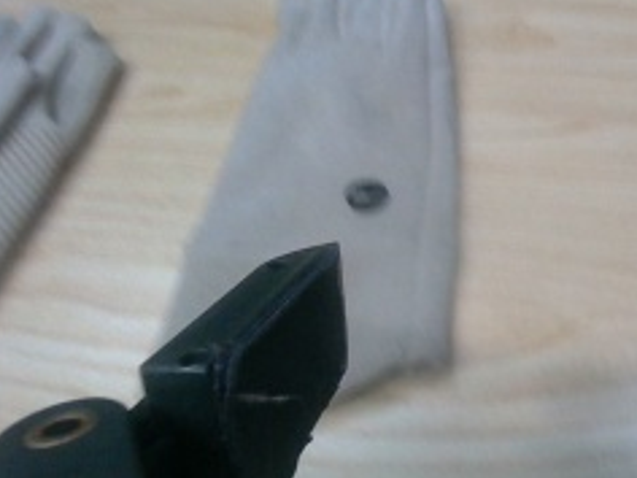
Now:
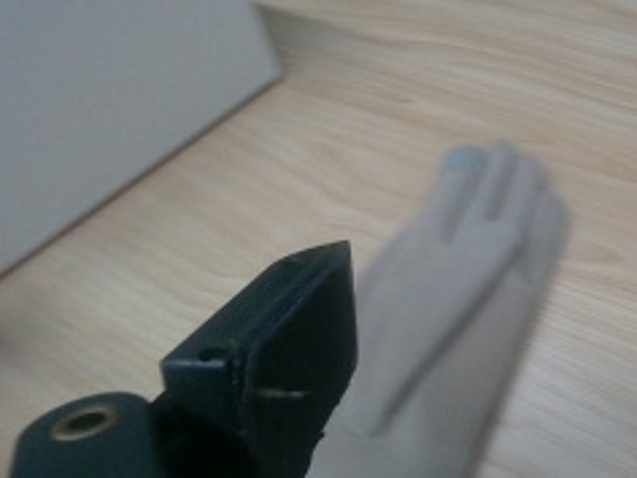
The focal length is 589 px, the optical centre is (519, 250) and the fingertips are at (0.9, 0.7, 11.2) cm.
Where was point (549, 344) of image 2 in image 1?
[95, 175]
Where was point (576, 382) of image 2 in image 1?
[123, 199]
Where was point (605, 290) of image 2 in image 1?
[163, 120]
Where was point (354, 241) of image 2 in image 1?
out of view
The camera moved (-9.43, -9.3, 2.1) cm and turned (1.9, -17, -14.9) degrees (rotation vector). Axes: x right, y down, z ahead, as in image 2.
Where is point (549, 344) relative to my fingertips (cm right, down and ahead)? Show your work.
In image 1: (95, 175)
Lens distortion: small
Without the rotation = (95, 175) rotated by (-1.9, 17, 14.9) degrees = (344, 133)
Shift in y = 133 − 344 = -211 px
Pixels from centre = 133 − 250 = -117 px
Depth = (focal length × move down − pixels from centre × move ahead) / shift = (589 × (-9.3) − (-117) × 2.1) / (-211) = (-5477.7 − (-245.7)) / (-211) = -5232 / (-211) = 24.8 cm
Right of the camera = (x − centre x) × depth / focal length = (549 − 519) × 24.8 / 589 = 1.3 cm
Down from the camera = (y − centre y) × depth / focal length = (344 − 250) × 24.8 / 589 = 4.0 cm
From the fingertips = (right, down, depth) − fingertips = (1.3, 4.0, 24.8) − (0.9, 0.7, 11.2) = (0.4, 3.3, 13.6) cm
Is that point where the fingertips would close? no
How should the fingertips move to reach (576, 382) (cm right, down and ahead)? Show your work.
In image 1: (123, 199)
Lens distortion: small
Without the rotation = (123, 199) rotated by (-1.9, 17, 14.9) degrees = (359, 158)
Shift in y = 158 − 382 = -224 px
Pixels from centre = 158 − 250 = -92 px
Depth = (focal length × move down − pixels from centre × move ahead) / shift = (589 × (-9.3) − (-92) × 2.1) / (-224) = (-5477.7 − (-193.2)) / (-224) = -5284.5 / (-224) = 23.6 cm
Right of the camera = (x − centre x) × depth / focal length = (576 − 519) × 23.6 / 589 = 2.3 cm
Down from the camera = (y − centre y) × depth / focal length = (382 − 250) × 23.6 / 589 = 5.3 cm
From the fingertips = (right, down, depth) − fingertips = (2.3, 5.3, 23.6) − (0.9, 0.7, 11.2) = (1.4, 4.6, 12.4) cm
Is that point where the fingertips would close? no
